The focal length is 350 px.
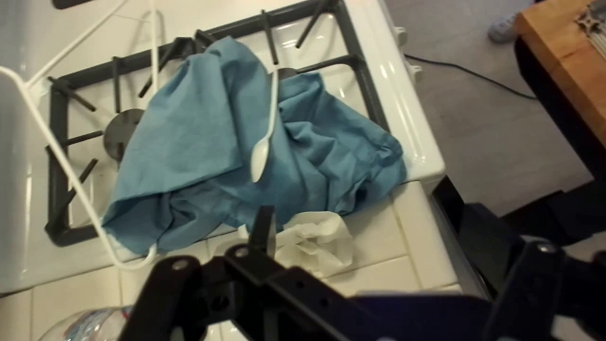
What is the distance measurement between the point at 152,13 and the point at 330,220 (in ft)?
1.537

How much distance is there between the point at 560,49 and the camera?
500mm

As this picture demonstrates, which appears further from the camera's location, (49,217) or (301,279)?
(49,217)

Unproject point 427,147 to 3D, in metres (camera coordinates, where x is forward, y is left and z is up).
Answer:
(0.427, -0.150, 0.032)

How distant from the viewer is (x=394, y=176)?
1.332ft

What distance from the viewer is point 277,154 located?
0.376 m

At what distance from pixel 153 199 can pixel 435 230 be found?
321 mm

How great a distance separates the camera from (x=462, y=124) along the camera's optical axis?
1420 millimetres

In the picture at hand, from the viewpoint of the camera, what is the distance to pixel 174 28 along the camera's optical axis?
0.558 meters

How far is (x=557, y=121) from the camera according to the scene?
0.569m

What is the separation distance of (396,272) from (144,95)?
0.431 meters

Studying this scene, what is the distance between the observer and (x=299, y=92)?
418 mm

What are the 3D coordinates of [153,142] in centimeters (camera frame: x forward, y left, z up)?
(36.6, 16.1, 3.2)

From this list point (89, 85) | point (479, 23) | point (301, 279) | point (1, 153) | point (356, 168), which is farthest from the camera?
point (479, 23)

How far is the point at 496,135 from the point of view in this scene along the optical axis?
4.544 feet

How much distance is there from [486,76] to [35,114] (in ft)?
5.126

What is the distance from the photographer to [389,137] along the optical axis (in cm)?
41.1

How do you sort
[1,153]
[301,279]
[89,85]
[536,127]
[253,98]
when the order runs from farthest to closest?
[536,127] → [89,85] → [1,153] → [253,98] → [301,279]

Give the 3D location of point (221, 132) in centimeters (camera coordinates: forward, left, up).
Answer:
(36.8, 8.9, 4.3)

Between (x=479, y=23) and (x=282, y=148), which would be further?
(x=479, y=23)

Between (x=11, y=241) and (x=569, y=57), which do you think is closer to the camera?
(x=11, y=241)

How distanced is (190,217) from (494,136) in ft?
4.416

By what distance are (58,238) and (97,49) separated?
30.9 cm
